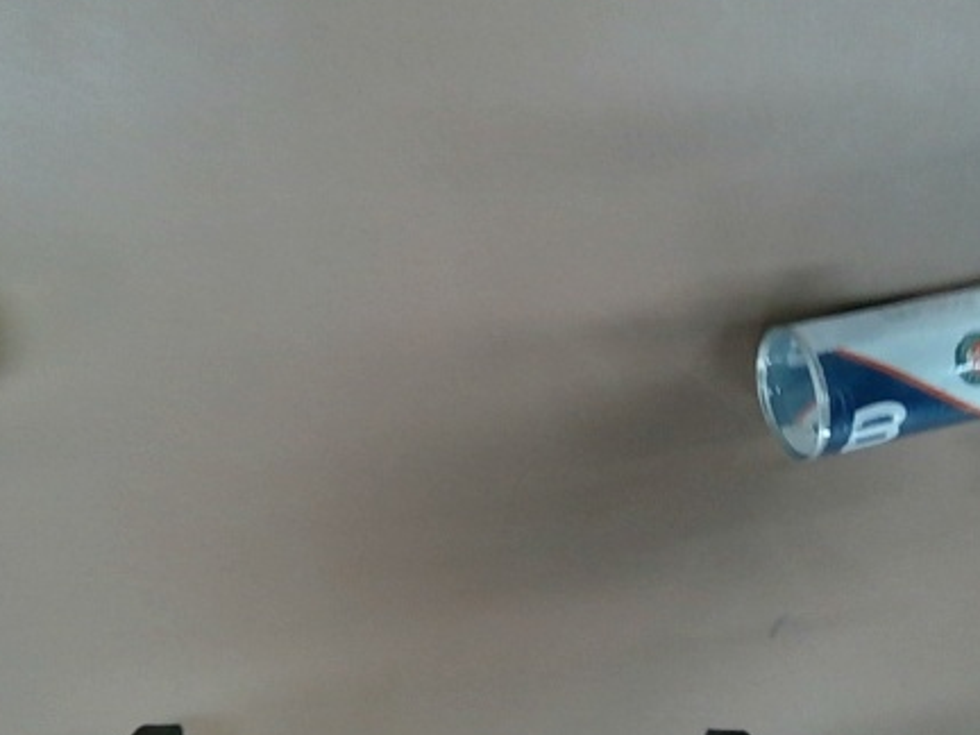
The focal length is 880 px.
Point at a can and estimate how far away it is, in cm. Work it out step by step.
Position in the image: (924, 361)
Endpoints: (933, 293), (961, 424)
Size in the image = √((961 - 933)² + (424 - 293)²) = 134 px
Real size ≈ 7.3 cm
Depth = focal length · real size / size in the image = 880 · 7.3 / 134 = 47.9 cm
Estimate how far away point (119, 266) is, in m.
0.445
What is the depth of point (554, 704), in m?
0.593
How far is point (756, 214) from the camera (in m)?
0.489
